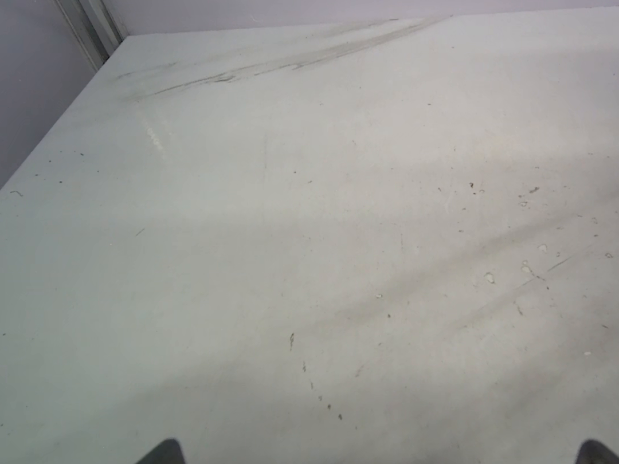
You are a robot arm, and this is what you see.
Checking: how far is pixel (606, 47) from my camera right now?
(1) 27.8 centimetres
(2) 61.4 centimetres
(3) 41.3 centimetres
(1)
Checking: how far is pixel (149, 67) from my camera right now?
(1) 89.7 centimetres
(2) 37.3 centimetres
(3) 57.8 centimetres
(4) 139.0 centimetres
(2)
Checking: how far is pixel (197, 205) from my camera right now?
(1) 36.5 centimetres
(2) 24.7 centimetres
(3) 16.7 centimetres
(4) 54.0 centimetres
(2)
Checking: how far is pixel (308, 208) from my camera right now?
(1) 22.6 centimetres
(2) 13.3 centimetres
(1)
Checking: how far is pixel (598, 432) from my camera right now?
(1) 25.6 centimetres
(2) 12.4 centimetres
(2)
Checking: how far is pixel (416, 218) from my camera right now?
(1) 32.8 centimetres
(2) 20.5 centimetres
(2)
